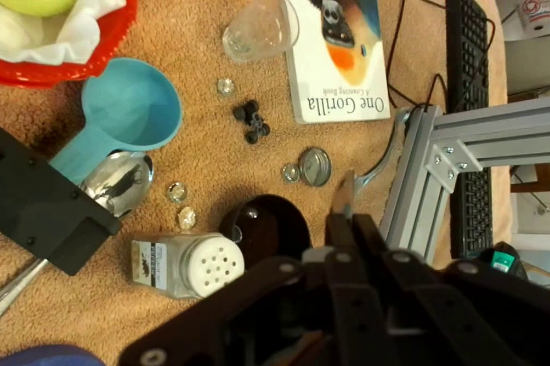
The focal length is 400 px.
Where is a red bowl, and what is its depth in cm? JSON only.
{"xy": [111, 44], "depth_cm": 26.8}
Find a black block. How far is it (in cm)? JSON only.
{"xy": [26, 197], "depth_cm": 23.4}
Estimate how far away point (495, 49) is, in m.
0.78
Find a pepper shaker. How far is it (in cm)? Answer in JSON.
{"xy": [215, 266], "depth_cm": 25.2}
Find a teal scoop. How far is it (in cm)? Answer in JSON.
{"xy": [133, 103], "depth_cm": 32.1}
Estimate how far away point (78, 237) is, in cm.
27.5
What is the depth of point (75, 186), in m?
0.25
